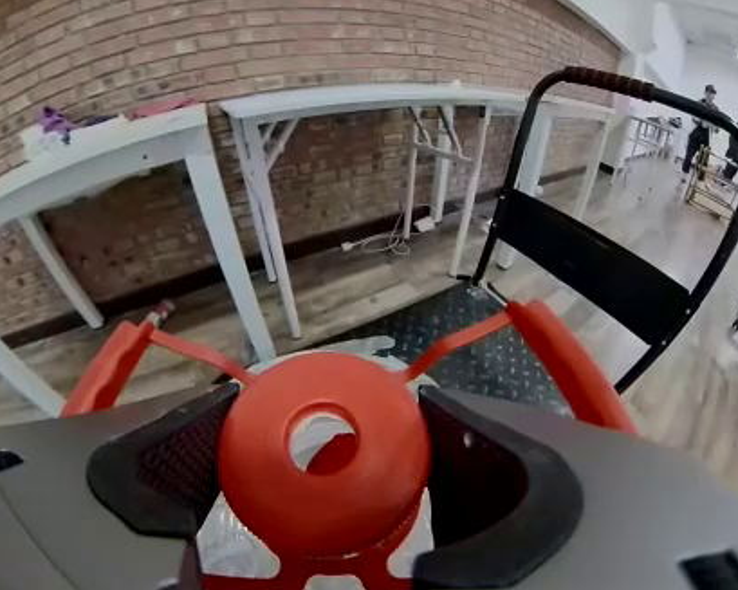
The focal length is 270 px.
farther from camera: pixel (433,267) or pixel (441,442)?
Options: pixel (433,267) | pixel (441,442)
pixel (433,267)
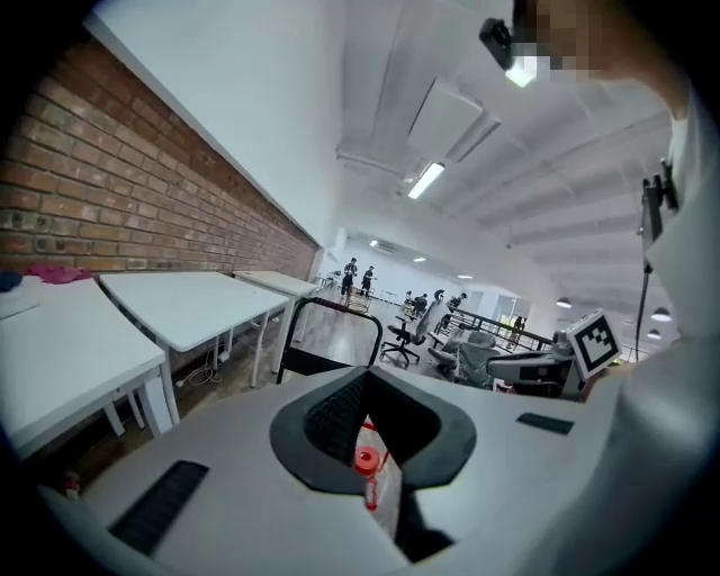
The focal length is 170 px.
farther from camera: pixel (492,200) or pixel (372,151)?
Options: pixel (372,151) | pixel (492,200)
pixel (492,200)
